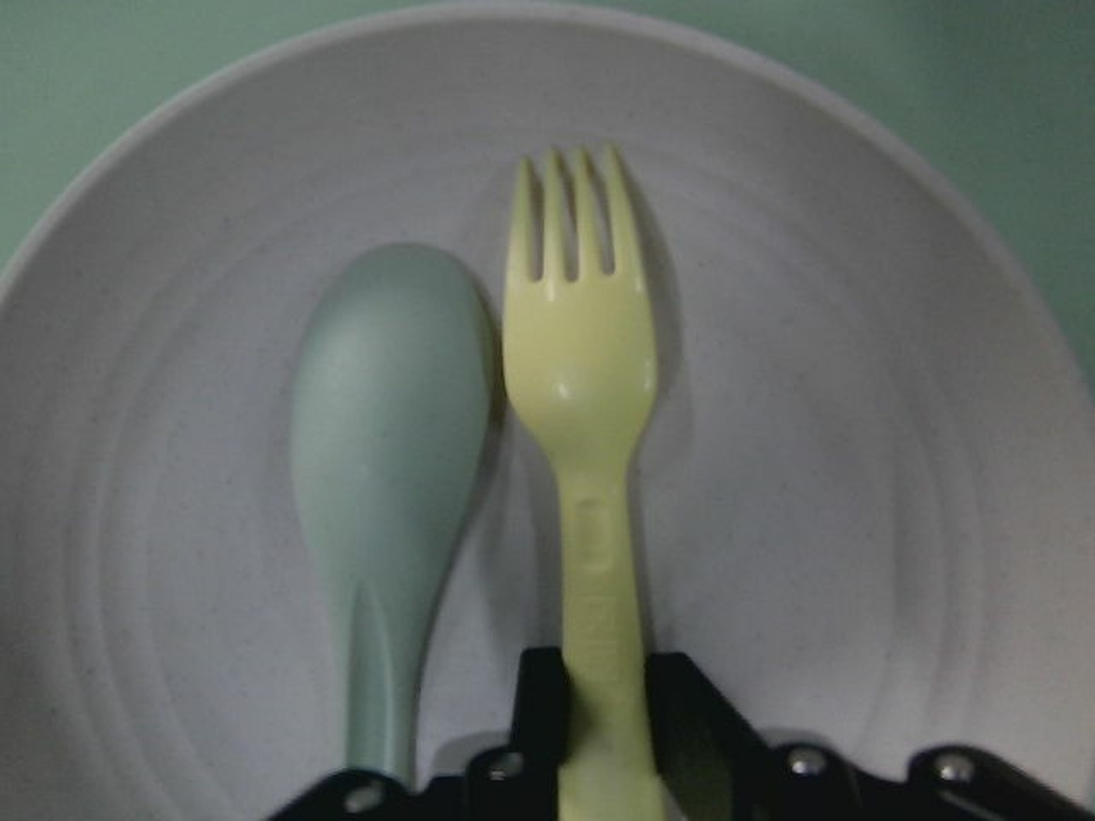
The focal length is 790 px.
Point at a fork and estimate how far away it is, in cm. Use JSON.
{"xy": [579, 358], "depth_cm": 14.3}
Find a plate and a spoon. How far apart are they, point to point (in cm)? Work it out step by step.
Plate: pixel (864, 471), depth ≈ 14.3 cm
Spoon: pixel (394, 389), depth ≈ 13.5 cm
Difference across the image ≈ 8.4 cm
Depth difference = 14.3 - 13.5 = 0.8 cm
Distance = √(difference across the image² + depth difference²) = √(8.4² + 0.8²) = 8.4 cm
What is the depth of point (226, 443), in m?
0.151
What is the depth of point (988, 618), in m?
0.138
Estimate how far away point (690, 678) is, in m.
0.144
